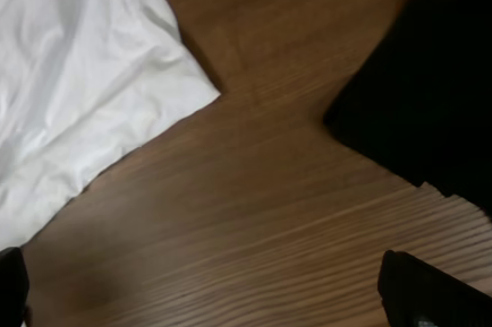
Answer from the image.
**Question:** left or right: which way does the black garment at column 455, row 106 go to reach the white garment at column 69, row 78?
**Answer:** left

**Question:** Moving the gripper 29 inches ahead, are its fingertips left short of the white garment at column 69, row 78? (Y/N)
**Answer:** N

